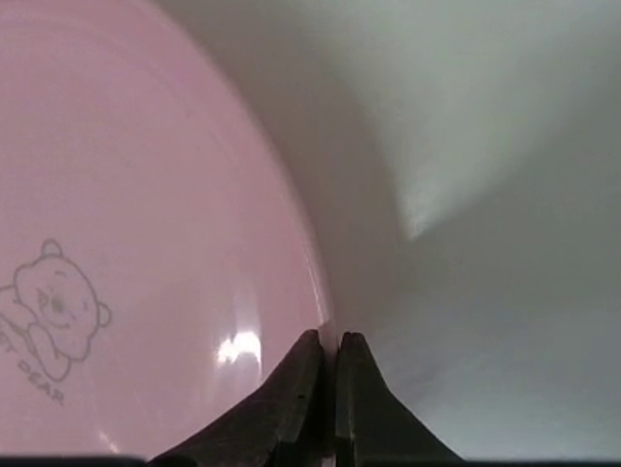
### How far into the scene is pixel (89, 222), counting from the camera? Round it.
roughly 18 centimetres

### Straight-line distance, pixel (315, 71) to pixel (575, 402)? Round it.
roughly 10 centimetres

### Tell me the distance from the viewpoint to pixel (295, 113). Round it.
roughly 16 centimetres

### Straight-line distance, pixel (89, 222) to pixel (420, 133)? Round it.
roughly 9 centimetres

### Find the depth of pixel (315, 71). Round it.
roughly 16 centimetres

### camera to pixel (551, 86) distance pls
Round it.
roughly 14 centimetres

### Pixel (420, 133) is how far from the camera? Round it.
roughly 15 centimetres

